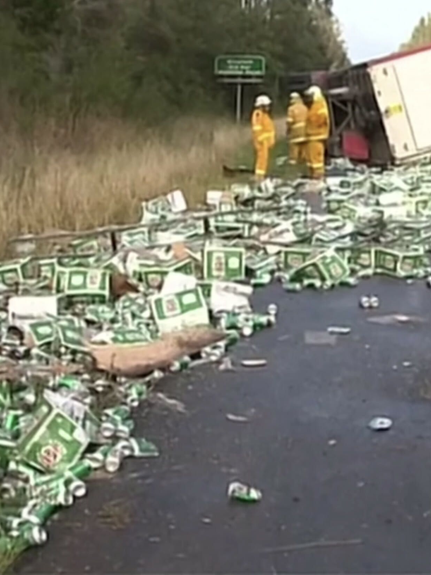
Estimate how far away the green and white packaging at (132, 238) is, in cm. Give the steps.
Opposite edges: (118, 239), (149, 235)
Actual size ≈ 26.1 cm
Apparent size = √((149 - 118)² + (239 - 235)²) = 31 px
Focal length ≈ 1100 px
Depth = focal length · actual size / apparent size = 1100 · 26.1 / 31 = 926.1 cm
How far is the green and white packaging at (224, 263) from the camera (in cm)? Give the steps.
Opposite edges: (202, 263), (245, 263)
Actual size ≈ 30.3 cm
Apparent size = 245 - 202 = 43 px
Depth = focal length · actual size / apparent size = 1100 · 30.3 / 43 = 775.1 cm
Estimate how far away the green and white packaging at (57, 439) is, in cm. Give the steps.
Opposite edges: (74, 420), (32, 466)
Actual size ≈ 23.1 cm
Apparent size = √((74 - 32)² + (466 - 420)²) = 62 px
Depth = focal length · actual size / apparent size = 1100 · 23.1 / 62 = 409.8 cm
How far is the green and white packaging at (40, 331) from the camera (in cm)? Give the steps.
Opposite edges: (27, 333), (56, 333)
Actual size ≈ 15.2 cm
Apparent size = 56 - 27 = 29 px
Depth = focal length · actual size / apparent size = 1100 · 15.2 / 29 = 576.6 cm
